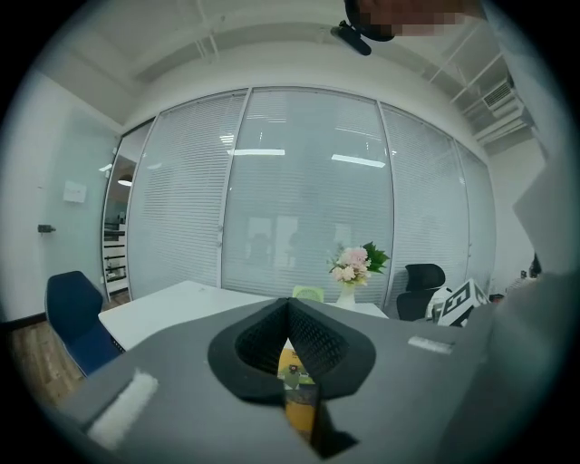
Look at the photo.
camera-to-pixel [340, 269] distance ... 418 mm
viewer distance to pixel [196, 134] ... 809 mm
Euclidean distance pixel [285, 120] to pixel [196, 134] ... 705 mm
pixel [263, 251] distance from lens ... 766 mm
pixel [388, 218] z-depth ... 755 mm
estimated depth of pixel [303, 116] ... 793 mm
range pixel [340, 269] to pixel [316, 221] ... 390 mm
